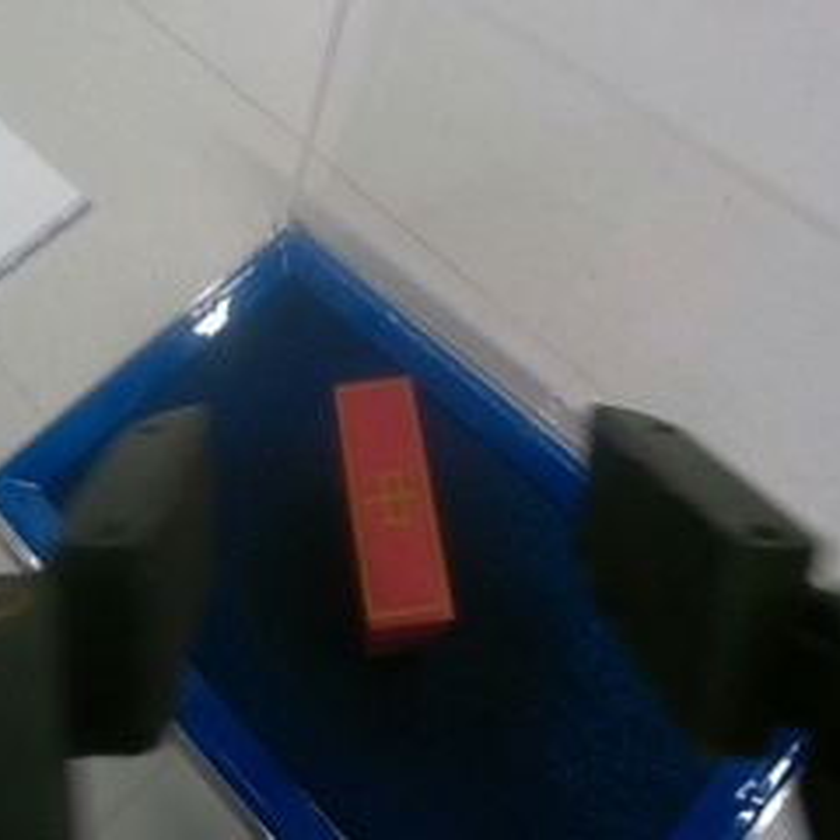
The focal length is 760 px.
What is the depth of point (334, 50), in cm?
20.3
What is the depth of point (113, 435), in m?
0.145
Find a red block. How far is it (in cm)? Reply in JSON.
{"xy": [393, 505], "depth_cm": 11.7}
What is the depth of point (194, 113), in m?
0.196
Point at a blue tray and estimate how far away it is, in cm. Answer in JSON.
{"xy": [502, 736], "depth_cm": 12.3}
